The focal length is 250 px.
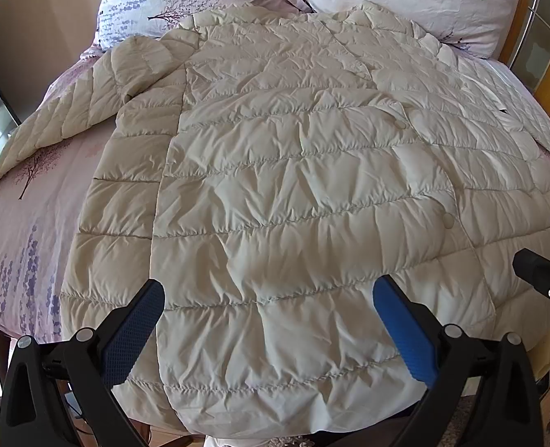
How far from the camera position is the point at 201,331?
0.113 m

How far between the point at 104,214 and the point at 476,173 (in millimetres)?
281

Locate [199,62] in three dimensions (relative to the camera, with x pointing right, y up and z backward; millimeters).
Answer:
(-86, 183, -238)

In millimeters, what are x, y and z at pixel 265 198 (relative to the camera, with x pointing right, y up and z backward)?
(-5, 14, -142)

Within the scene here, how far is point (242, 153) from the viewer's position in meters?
0.159

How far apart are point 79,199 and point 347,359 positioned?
0.773 feet

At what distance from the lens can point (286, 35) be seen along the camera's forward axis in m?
0.280

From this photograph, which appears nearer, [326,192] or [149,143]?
[326,192]

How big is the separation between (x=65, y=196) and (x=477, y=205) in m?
0.346

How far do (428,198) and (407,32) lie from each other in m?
0.409

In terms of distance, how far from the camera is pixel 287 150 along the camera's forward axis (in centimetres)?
15.9

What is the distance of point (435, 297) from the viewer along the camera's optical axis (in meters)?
0.110

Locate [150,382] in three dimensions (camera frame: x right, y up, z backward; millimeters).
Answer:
(-65, -86, -103)

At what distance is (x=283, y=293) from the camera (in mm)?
118

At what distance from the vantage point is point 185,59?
249 millimetres

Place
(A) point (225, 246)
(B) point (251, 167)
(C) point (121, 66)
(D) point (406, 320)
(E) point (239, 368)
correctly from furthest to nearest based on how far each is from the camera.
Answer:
1. (C) point (121, 66)
2. (B) point (251, 167)
3. (A) point (225, 246)
4. (E) point (239, 368)
5. (D) point (406, 320)

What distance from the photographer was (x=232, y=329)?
0.113 meters

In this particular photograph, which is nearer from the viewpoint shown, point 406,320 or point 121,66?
point 406,320

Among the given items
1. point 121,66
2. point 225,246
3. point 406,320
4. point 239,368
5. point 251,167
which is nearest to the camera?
point 406,320

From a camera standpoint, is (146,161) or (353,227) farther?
(146,161)

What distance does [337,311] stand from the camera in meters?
0.113

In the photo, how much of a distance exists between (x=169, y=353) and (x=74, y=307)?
2.91 inches

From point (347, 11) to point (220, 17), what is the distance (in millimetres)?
231
